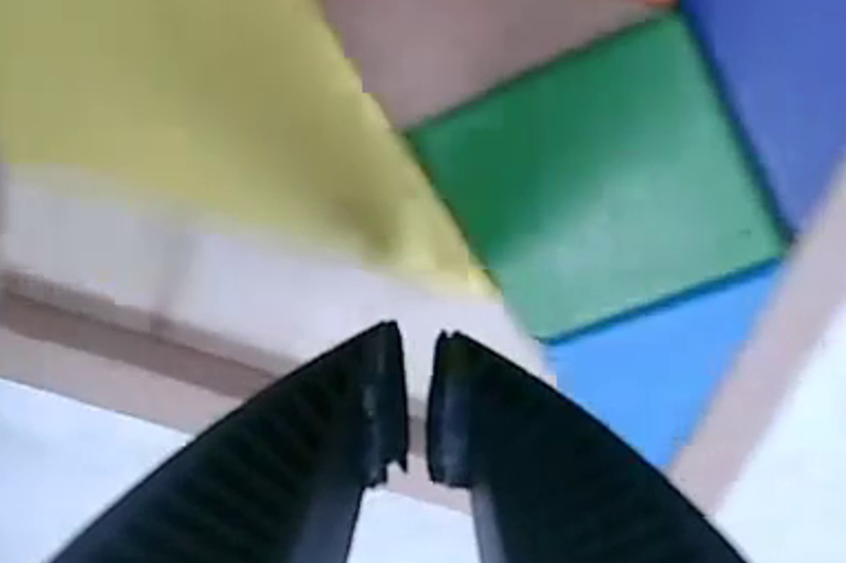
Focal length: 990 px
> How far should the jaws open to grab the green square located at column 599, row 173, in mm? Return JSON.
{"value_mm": 39}
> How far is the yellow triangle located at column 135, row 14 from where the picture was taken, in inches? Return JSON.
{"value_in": 5.1}
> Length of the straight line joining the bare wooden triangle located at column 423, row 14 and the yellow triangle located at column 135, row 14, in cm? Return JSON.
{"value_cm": 3.8}
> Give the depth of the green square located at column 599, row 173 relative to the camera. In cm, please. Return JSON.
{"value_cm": 13.4}
